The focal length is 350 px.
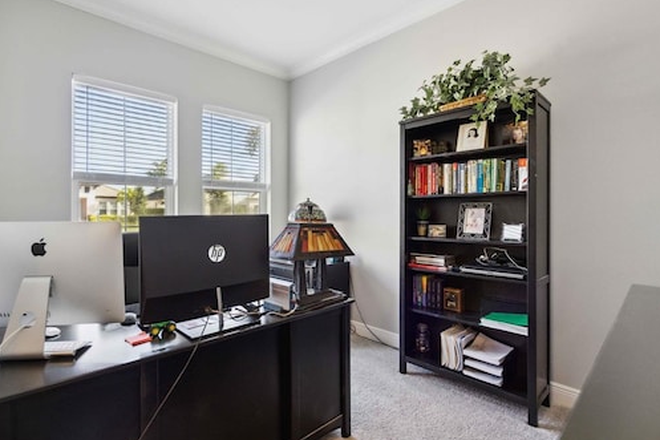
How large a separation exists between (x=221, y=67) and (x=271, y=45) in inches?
23.1

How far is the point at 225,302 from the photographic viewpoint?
4.82 ft

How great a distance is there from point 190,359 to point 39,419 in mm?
493

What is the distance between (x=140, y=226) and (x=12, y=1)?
8.47ft

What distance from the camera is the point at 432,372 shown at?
2.83 metres

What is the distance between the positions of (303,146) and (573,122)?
8.48 feet

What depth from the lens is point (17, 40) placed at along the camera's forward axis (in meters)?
2.35

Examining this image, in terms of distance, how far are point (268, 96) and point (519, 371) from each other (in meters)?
3.58

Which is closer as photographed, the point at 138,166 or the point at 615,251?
the point at 615,251

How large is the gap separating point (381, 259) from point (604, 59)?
2.13 metres

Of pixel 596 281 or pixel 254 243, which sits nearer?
pixel 254 243

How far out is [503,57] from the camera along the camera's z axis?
2.30 metres

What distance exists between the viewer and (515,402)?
2356 mm

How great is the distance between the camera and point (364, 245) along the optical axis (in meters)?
3.56

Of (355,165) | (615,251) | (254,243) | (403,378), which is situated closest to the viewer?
(254,243)

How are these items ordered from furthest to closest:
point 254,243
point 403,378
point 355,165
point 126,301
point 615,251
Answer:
point 355,165 > point 403,378 > point 615,251 > point 126,301 > point 254,243

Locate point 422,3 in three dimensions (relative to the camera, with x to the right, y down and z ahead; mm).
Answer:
(760, -1820, 2967)

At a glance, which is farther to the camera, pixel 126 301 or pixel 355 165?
pixel 355 165

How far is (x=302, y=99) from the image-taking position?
4143mm

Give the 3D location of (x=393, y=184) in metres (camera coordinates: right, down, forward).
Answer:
(0.57, -0.34, 3.30)

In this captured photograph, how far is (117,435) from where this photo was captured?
120cm

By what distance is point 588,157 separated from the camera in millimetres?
2346

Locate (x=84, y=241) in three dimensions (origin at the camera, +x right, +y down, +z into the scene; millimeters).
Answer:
(-890, 76, 1173)
